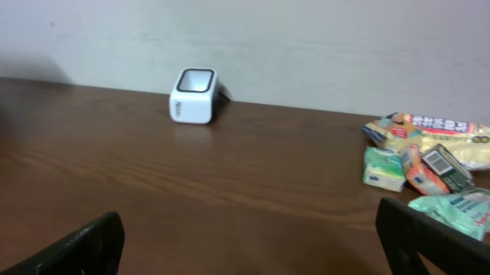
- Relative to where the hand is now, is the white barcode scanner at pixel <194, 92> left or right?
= left
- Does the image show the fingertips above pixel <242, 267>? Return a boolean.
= true
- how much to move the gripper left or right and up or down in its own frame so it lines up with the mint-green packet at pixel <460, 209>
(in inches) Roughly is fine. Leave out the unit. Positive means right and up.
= [10, -5]
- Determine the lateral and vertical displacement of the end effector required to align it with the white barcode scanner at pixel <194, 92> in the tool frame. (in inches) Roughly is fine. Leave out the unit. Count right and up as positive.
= [-4, -2]
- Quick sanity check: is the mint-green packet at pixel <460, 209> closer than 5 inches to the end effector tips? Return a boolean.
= false
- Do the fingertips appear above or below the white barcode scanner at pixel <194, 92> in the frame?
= below
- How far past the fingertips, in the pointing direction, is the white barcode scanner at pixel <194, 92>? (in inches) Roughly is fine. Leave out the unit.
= 17
